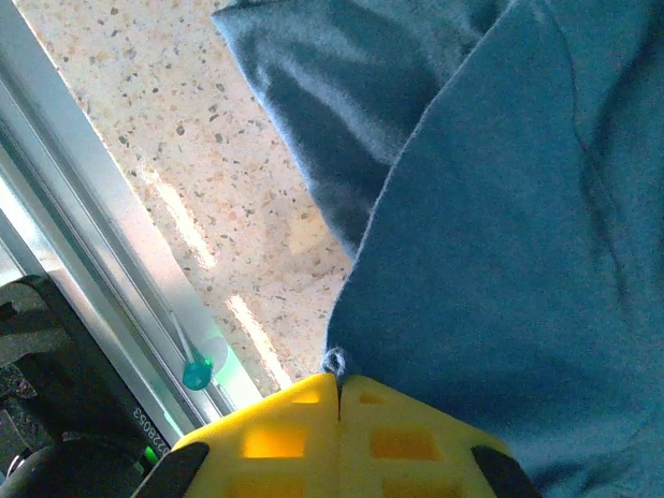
is the point at [651, 438] behind the point at [524, 39] depth-wise
Return a boolean. True
Depth reading at the point at [615, 248] in m? Reply in plain English. The scene depth at the point at [615, 248] is 0.167 m.
Estimate the camera's range to the point at [136, 343]. I need it in m. Reply in plain English. From the viewpoint of this photo, the point at [136, 343] is 0.205 m away.
If you stretched a string from the point at [629, 161] straight to the point at [136, 343], how long would it be in m? Reply in plain English. The direct distance between the point at [629, 161] and the point at [136, 343] works out to 0.229 m.
Say whether the point at [110, 237] sits closer to the lens than the point at [629, 161] does. Return a boolean. False
distance camera the point at [113, 192]
I need it in m. Reply in plain English. The camera is separated from the point at [113, 192] by 0.180 m.
In the actual world, the point at [110, 237] is how far from the point at [113, 192] in m? Reply in plain English. The straight-line distance between the point at [110, 237] and the point at [113, 192] is 0.021 m.
Next, the distance between the point at [615, 248] and the point at [524, 39]. I need it in m. Reply in plain English. The point at [524, 39] lies at a distance from the point at [615, 248] of about 0.090 m.
